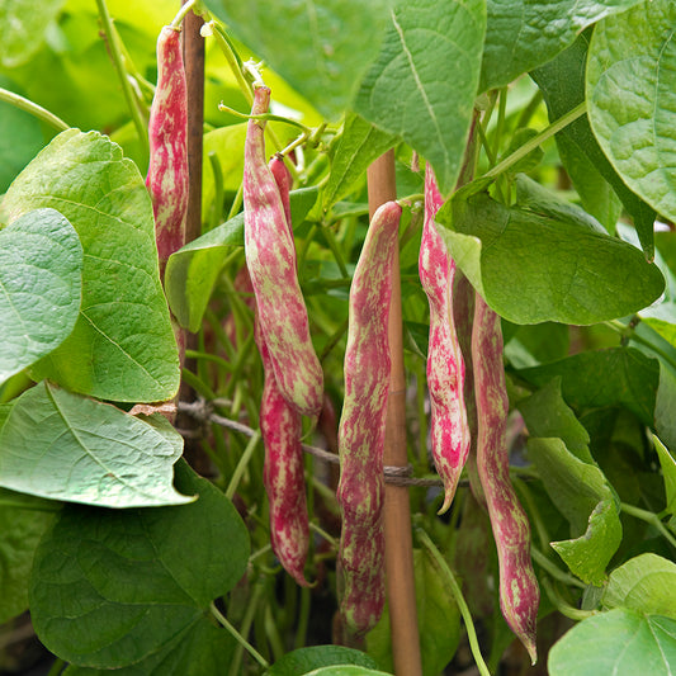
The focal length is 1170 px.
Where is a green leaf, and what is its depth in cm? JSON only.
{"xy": [586, 145], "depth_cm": 40.3}
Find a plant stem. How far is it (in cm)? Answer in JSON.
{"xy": [537, 140], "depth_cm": 38.5}
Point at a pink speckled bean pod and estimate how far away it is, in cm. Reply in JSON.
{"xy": [367, 426], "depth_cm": 39.3}
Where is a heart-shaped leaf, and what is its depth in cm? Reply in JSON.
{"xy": [138, 581], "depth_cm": 41.3}
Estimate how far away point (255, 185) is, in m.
0.384
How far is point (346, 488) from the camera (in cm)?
40.2
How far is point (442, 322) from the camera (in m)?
0.375
